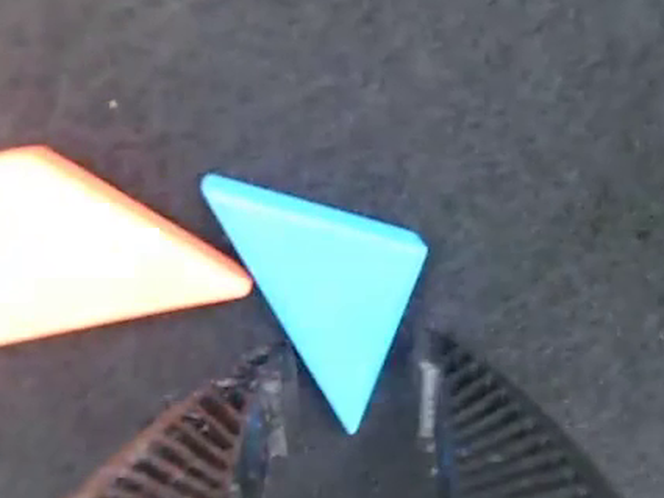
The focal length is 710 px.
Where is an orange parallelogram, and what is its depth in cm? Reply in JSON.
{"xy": [16, 255], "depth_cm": 9.7}
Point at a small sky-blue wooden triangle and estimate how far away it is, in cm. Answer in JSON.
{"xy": [328, 288], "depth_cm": 10.6}
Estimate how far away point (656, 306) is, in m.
0.131
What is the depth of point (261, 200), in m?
0.101
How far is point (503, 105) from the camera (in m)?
0.110
